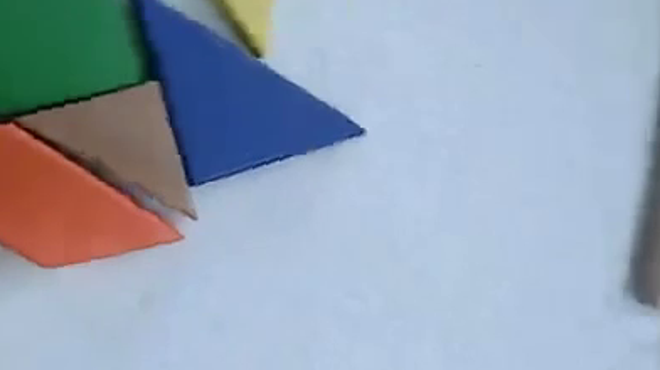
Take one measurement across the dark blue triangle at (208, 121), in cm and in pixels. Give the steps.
Physical span ≈ 2.9 cm
Edge pixels: (183, 160), (250, 57)
Apparent span = √((250 - 183)² + (160 - 57)²) = 123 px
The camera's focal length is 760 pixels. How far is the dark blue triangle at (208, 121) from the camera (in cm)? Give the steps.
Depth = focal length × physical span / apparent span = 760 × 2.9 / 123 = 17.9 cm
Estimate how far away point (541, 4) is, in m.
0.194
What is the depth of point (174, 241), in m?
0.184
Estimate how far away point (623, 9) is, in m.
0.197
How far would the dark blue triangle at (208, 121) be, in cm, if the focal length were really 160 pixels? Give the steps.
Depth = focal length × physical span / apparent span = 160 × 2.9 / 123 = 3.8 cm
